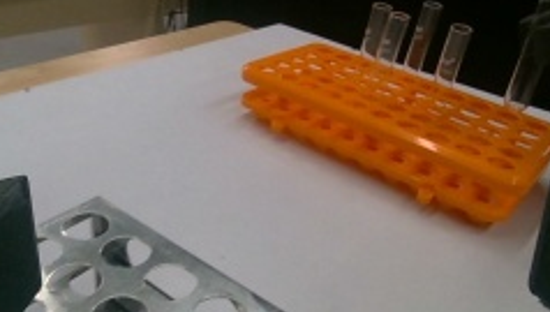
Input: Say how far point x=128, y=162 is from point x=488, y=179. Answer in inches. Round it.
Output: 10 inches
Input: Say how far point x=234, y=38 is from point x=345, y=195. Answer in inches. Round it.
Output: 14 inches
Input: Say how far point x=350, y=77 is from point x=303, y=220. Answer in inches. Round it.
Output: 6 inches
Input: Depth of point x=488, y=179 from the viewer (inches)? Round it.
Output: 13 inches
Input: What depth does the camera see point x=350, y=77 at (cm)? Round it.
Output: 46 centimetres
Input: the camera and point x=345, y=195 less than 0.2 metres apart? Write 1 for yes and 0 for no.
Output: 0
